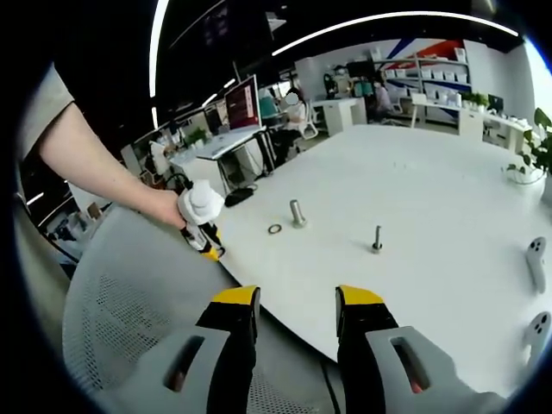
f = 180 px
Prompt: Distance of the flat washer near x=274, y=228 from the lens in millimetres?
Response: Around 443 millimetres

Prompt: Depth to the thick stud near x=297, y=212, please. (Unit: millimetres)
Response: Around 402 millimetres

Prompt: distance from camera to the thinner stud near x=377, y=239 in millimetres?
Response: Around 284 millimetres

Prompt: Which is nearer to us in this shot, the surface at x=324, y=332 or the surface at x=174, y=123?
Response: The surface at x=324, y=332

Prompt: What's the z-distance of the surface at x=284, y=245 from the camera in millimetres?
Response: Around 386 millimetres

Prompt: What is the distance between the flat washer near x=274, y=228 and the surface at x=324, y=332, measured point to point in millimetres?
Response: Around 276 millimetres

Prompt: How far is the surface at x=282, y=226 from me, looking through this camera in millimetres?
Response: Around 441 millimetres

